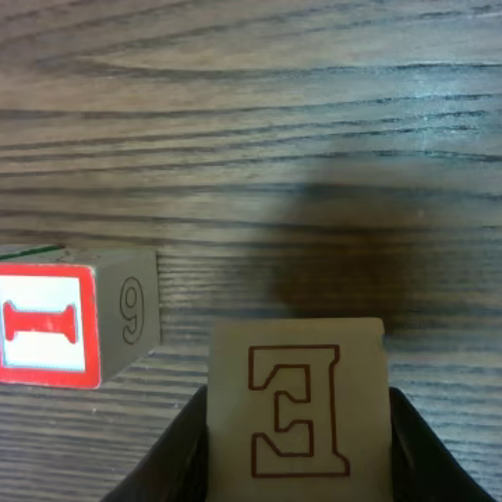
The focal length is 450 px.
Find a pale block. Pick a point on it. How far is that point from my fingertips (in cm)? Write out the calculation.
Where the fingertips would meet: at (299, 415), depth ≈ 9.5 cm
Pale block: at (299, 402), depth ≈ 7.8 cm
Ahead = object depth - fingertip depth = 7.8 - 9.5 = -1.7 cm
Right of the fingertips ≈ 0.0 cm
Down from the fingertips ≈ -0.8 cm
Straight-line distance = √(ahead² + right² + down²) = √((-1.7)² + 0.0² + (-0.8)²) = 1.9 cm
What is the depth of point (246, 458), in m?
0.075
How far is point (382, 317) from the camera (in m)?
0.123
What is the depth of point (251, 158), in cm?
12.4
